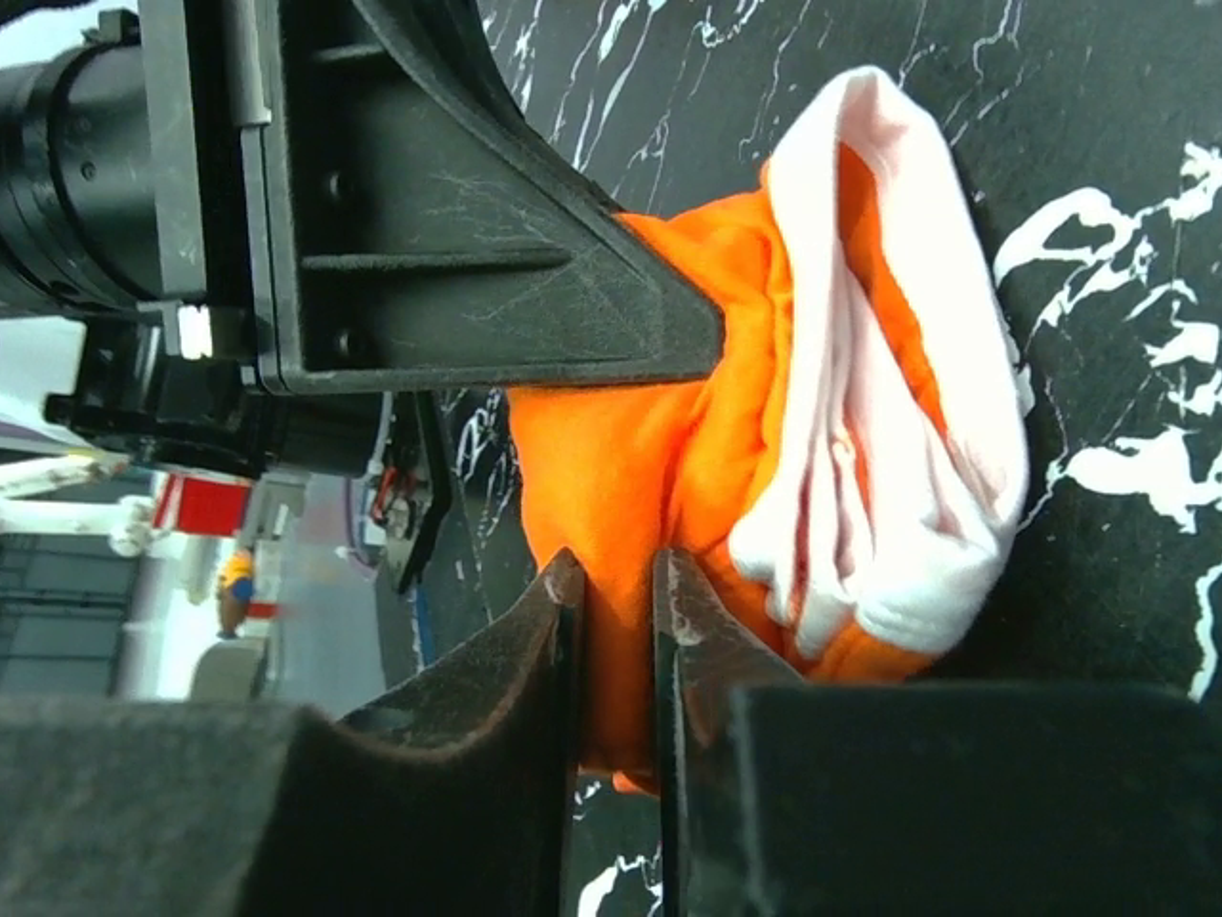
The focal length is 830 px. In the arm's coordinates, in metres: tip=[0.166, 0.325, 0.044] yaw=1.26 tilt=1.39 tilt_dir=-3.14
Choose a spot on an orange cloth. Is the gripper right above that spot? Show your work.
Orange cloth: at (650, 459)
Going straight down, the gripper lands at: (777, 584)
Offset right in the picture ≈ 0.011 m (measured in the arm's xy plane; from this camera angle, the point appears left of the landing spot)
Offset up in the picture ≈ 0.017 m
Picture right, in the arm's axes = (cos(yaw), sin(yaw)) = (cos(1.26), sin(1.26)) = (0.306, 0.952)
Picture up, in the arm's axes = (-sin(yaw), cos(yaw)) = (-0.952, 0.306)
Move = offset right × picture right + offset up × picture up = 0.011 × (0.306, 0.952) + 0.017 × (-0.952, 0.306) = (-0.013, 0.016) m
Target = tip + move = (0.166, 0.325) + (-0.013, 0.016) = (0.153, 0.341) m
Length of the move = √((-0.013)² + 0.016²) = 0.021 m
Lined up (within 0.02 m)? 0.021 ≥ 0.02, so no
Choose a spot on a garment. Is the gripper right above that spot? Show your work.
Garment: at (823, 467)
Going straight down, the gripper lands at: (777, 584)
Offset right in the picture ≈ 0.037 m
Offset up in the picture ≈ 0.011 m
Picture right, in the arm's axes = (cos(yaw), sin(yaw)) = (cos(1.26), sin(1.26)) = (0.306, 0.952)
Picture up, in the arm's axes = (-sin(yaw), cos(yaw)) = (-0.952, 0.306)
Move = offset right × picture right + offset up × picture up = 0.037 × (0.306, 0.952) + 0.011 × (-0.952, 0.306) = (0.001, 0.039) m
Target = tip + move = (0.166, 0.325) + (0.001, 0.039) = (0.167, 0.364) m
Length of the move = √(0.001² + 0.039²) = 0.039 m
Lined up (within 0.02 m)? 0.039 ≥ 0.02, so no
